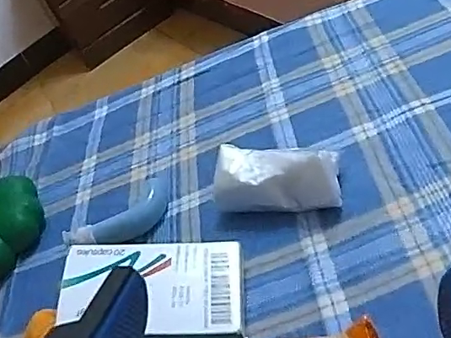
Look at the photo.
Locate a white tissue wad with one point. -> (276,176)
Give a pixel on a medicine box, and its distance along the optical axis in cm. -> (179,297), 22 centimeters
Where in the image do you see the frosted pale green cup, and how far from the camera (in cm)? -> I can't answer that: there isn't a frosted pale green cup in the photo.
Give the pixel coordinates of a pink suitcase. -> I'd need a view that shows the pink suitcase, and this one doesn't.
